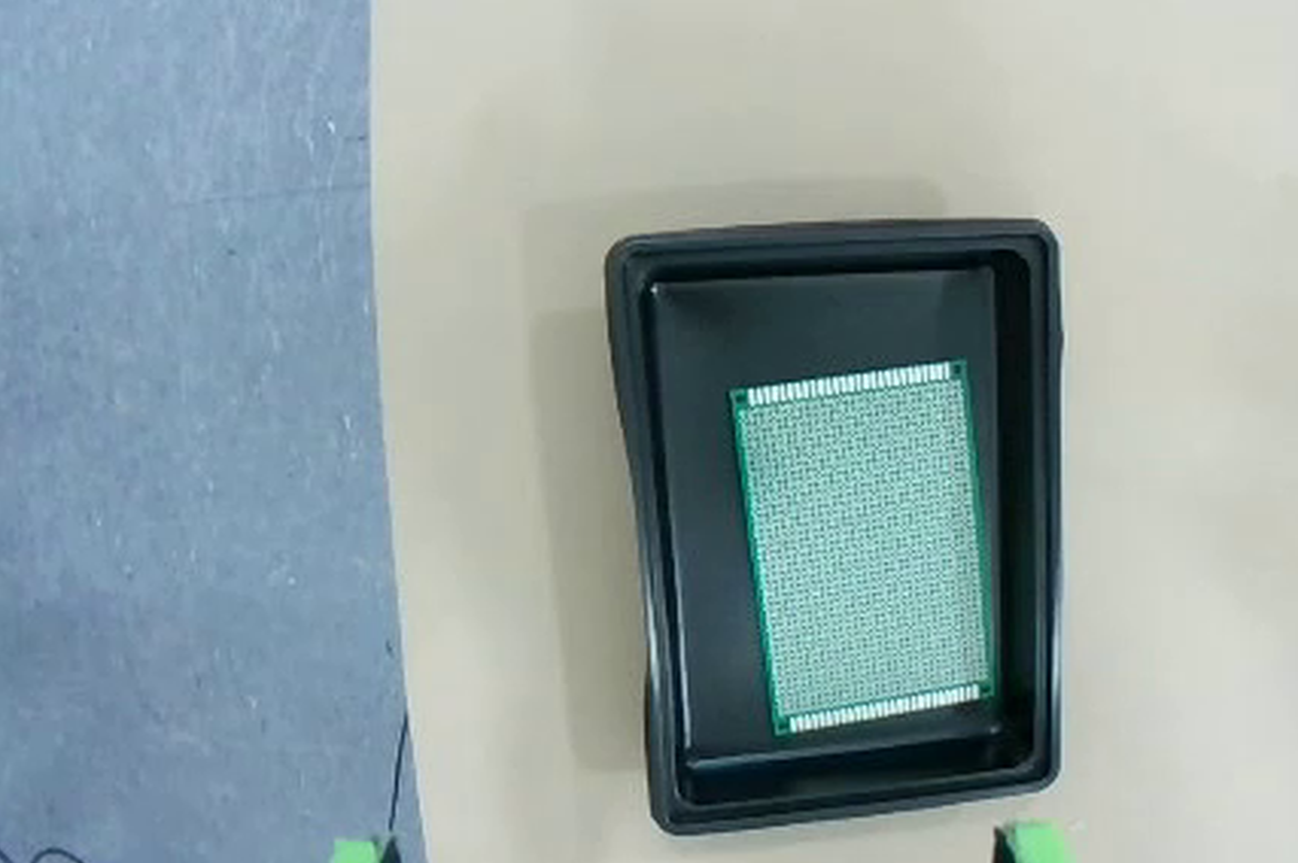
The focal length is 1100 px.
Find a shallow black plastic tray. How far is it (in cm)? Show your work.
Position in the image: (715, 311)
Opposite edges: (828, 227), (873, 812)
Size in pixels = √((873 − 828)² + (812 − 227)²) = 587 px
Physical size ≈ 18.8 cm
Distance = focal length × physical size / size in pixels = 1100 × 18.8 / 587 = 35.2 cm
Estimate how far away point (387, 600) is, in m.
1.228
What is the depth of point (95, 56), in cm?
107.3
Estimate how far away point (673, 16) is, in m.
0.328
